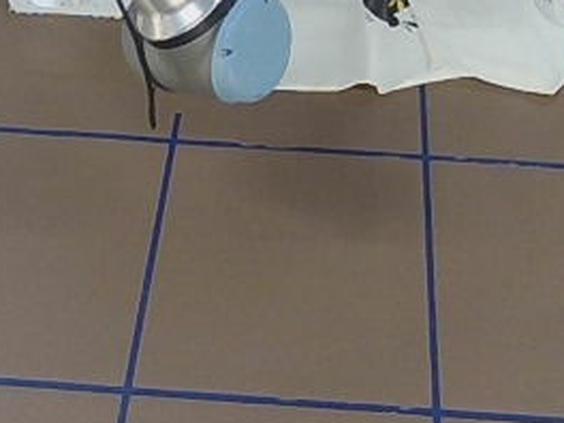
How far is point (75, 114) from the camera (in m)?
1.280
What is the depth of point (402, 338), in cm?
106.1
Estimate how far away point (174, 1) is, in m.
0.775
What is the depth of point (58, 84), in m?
1.317
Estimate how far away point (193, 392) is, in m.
1.021
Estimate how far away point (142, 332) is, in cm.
106.5
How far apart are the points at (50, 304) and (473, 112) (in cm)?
72.1
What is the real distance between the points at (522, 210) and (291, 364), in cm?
42.5
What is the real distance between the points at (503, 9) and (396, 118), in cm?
32.4
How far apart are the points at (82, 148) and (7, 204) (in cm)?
14.1
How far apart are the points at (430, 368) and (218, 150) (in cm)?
46.1
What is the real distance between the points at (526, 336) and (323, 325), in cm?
27.4
